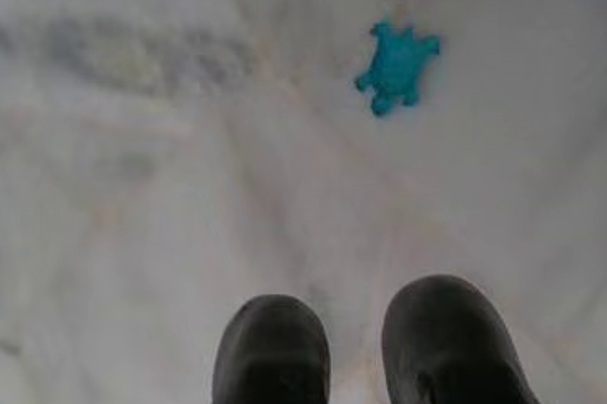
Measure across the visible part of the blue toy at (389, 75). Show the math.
True size ≈ 9.7 cm
Edge pixels: (373, 112), (412, 25)
Apparent size = √((412 - 373)² + (112 - 25)²) = 95 px
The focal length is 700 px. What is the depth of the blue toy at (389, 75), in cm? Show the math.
Distance from the camera = focal length · true size / apparent size = 700 · 9.7 / 95 = 71.5 cm
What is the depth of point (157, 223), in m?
0.788
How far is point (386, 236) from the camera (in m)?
0.717
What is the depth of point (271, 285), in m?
0.748
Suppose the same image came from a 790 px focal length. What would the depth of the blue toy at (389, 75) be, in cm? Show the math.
Distance from the camera = focal length · true size / apparent size = 790 · 9.7 / 95 = 80.7 cm
